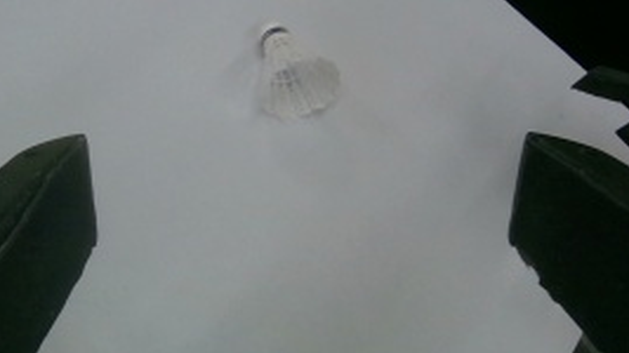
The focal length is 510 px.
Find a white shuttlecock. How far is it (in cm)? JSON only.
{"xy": [298, 76], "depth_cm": 41.6}
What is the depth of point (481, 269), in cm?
39.3
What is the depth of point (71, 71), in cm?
37.1
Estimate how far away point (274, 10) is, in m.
0.455
